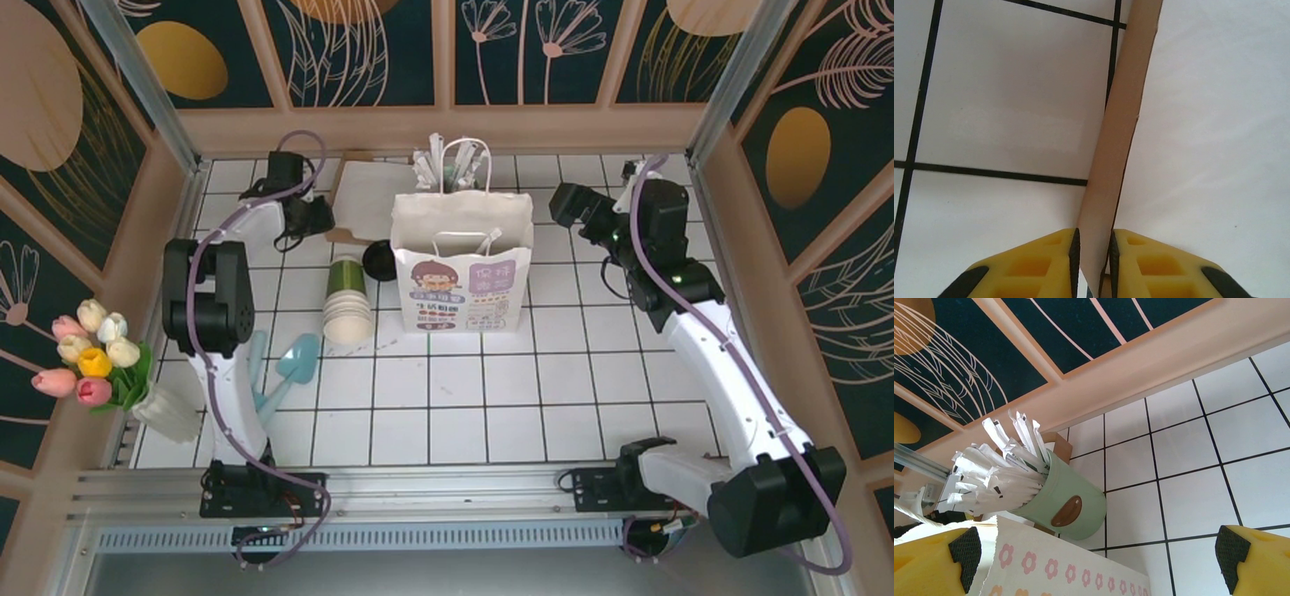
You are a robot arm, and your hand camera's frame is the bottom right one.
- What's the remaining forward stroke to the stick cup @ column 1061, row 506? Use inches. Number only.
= 8.2
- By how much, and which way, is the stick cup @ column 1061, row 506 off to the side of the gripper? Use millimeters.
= left by 46
